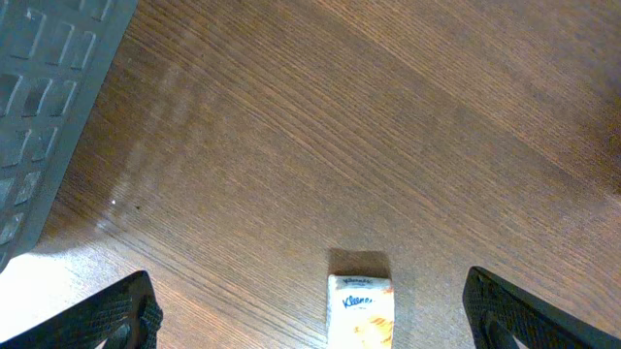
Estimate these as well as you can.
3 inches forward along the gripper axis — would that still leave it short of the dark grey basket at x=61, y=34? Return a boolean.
true
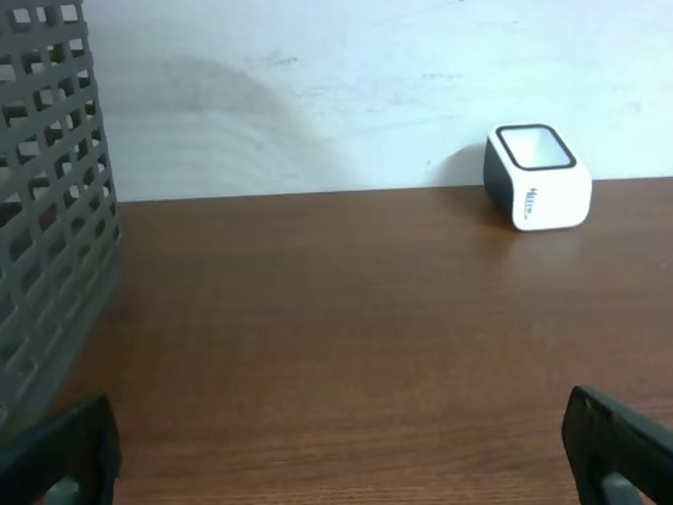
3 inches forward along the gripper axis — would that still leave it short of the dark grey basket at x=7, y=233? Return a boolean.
true
